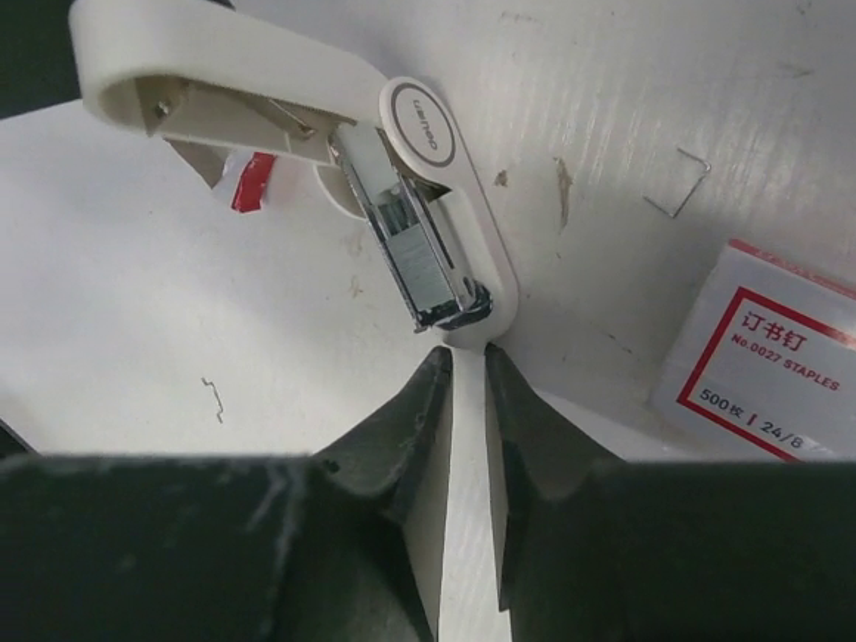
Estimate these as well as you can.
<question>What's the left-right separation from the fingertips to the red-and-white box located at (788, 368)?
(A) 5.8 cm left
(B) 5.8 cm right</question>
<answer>(B) 5.8 cm right</answer>
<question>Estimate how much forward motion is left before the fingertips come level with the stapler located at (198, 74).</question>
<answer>0.5 cm</answer>
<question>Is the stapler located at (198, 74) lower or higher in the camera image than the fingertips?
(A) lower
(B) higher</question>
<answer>(B) higher</answer>
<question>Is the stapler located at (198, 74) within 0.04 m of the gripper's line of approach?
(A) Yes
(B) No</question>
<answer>(B) No</answer>
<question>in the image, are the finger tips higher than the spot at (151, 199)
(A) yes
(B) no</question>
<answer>(B) no</answer>
